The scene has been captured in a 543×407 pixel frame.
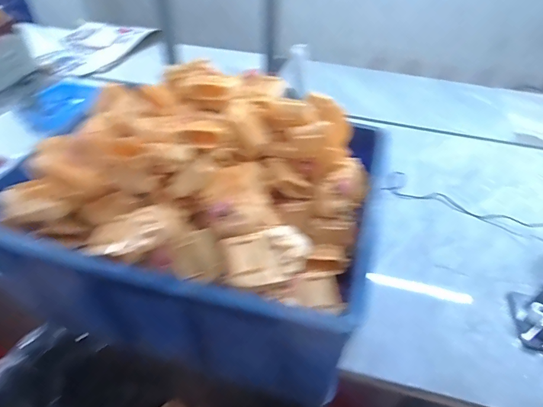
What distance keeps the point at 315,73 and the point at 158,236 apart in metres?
0.963

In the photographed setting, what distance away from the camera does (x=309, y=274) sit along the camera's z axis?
45.4 cm

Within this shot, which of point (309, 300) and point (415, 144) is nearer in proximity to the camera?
point (309, 300)

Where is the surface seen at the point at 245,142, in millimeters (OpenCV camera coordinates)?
(-38, -89, 539)

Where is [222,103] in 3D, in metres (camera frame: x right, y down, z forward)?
(-0.076, -0.156, 0.575)

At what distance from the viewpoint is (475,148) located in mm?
1012

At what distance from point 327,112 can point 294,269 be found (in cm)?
29.8

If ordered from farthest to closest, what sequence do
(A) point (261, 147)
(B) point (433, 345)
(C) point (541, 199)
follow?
(C) point (541, 199)
(B) point (433, 345)
(A) point (261, 147)

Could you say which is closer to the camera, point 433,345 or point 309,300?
point 309,300

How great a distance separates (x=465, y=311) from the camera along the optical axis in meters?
0.649

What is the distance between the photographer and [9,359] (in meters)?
0.634

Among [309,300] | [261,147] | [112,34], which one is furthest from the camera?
[112,34]

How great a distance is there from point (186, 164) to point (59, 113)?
0.854 m

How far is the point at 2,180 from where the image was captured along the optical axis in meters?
0.496

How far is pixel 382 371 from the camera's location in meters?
0.571

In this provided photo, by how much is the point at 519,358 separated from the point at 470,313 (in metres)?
0.094

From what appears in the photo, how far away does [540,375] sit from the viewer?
56.6 cm

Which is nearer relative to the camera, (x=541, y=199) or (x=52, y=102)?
(x=541, y=199)

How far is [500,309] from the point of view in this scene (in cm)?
65.3

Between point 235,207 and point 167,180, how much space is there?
0.324 ft

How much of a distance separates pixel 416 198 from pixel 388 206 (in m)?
0.100

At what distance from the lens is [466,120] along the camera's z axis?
46.01 inches

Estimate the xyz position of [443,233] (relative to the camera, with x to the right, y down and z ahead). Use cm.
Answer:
(36.0, 6.4, 76.3)
